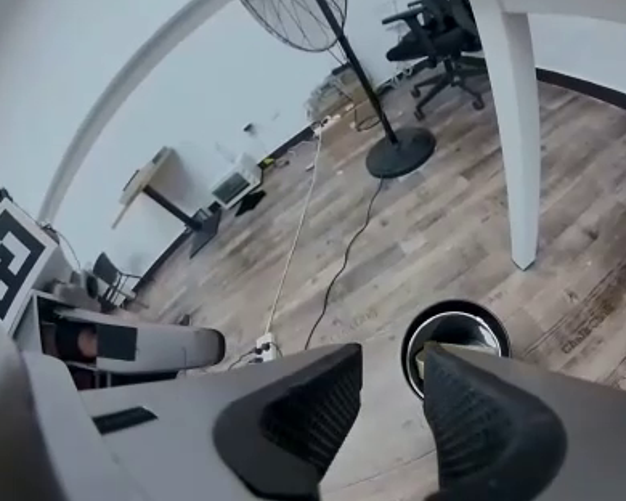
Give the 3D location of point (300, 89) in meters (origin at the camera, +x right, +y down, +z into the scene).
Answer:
(-0.186, -1.495, 2.097)

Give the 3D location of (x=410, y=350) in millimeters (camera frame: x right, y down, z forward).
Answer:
(204, 229, 505)

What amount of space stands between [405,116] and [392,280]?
1.345 meters

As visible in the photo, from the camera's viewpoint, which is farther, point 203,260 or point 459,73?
point 203,260

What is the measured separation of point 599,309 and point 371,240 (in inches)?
35.56

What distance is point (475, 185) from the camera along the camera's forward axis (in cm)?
87.7

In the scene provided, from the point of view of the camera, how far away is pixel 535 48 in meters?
0.815

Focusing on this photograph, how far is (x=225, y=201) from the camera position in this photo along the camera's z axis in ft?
8.079

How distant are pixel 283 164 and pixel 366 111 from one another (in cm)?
91.8

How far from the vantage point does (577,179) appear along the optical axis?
1.884ft

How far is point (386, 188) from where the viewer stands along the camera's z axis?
1.232 meters

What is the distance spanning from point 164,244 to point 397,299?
117.50 inches

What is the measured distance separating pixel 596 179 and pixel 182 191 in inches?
127.27

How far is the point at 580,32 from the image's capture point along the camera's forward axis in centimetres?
47.8

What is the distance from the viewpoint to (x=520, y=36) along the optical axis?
172mm

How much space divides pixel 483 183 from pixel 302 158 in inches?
63.56

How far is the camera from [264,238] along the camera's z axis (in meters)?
1.732

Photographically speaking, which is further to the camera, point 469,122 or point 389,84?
point 389,84

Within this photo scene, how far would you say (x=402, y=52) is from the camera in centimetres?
115.3

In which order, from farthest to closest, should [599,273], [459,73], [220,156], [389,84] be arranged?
[220,156] → [389,84] → [459,73] → [599,273]

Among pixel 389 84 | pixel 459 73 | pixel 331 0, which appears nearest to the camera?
pixel 331 0

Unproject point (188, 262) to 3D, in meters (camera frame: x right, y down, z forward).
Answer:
(-1.211, 0.127, 2.437)

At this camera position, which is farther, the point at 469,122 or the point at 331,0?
the point at 469,122
